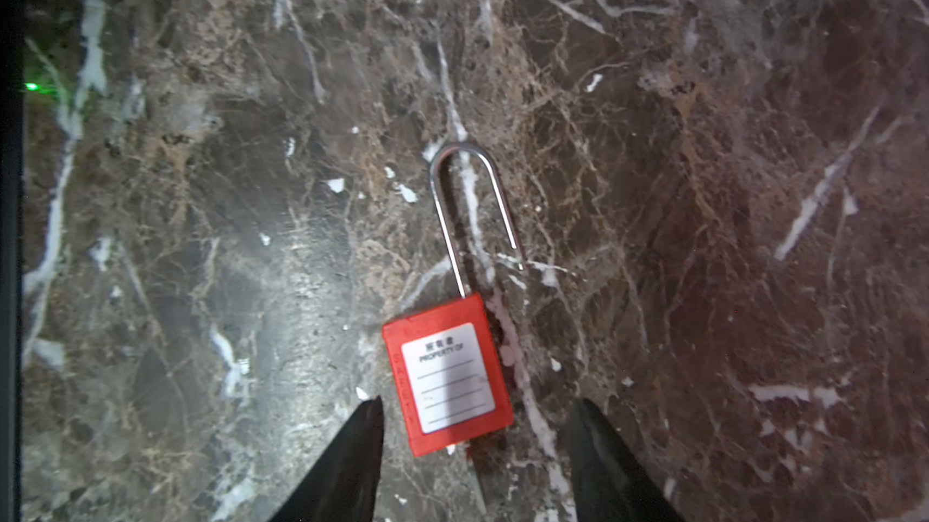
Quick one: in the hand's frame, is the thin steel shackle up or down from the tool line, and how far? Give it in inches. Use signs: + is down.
-1.5

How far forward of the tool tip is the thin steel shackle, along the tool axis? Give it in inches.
3.6

